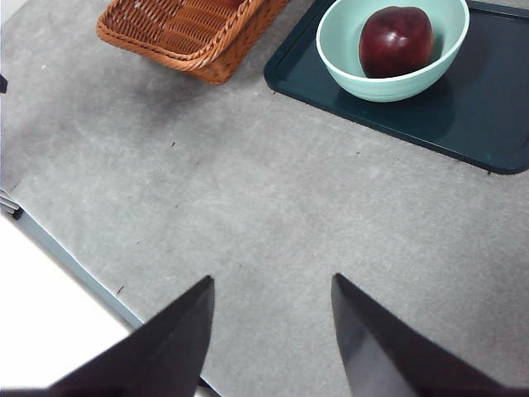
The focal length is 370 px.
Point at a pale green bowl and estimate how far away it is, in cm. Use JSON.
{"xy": [342, 22], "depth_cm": 35.0}
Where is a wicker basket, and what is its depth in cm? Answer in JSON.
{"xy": [199, 37], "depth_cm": 45.5}
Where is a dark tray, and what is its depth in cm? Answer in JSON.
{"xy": [471, 117], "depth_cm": 31.3}
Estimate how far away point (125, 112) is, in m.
0.453
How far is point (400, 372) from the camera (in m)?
0.071
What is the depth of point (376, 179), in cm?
31.8
